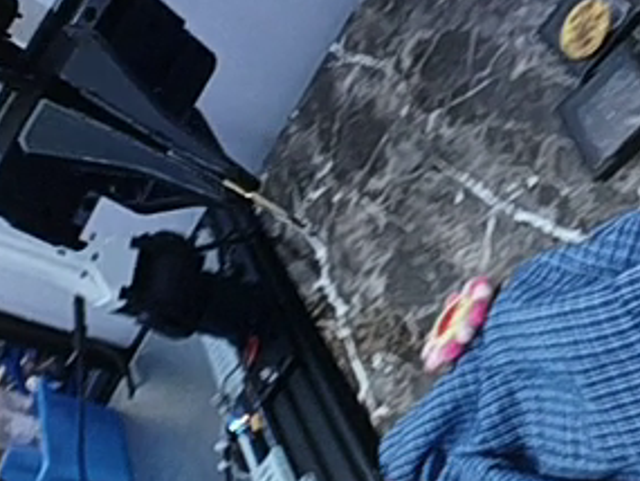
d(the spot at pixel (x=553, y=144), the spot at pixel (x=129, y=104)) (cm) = 35
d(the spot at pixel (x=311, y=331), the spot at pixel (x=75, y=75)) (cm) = 47
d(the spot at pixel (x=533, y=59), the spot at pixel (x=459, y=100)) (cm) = 8
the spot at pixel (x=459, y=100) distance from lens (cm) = 61
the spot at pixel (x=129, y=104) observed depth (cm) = 24
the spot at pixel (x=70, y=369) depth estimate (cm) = 107
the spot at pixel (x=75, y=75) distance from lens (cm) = 24
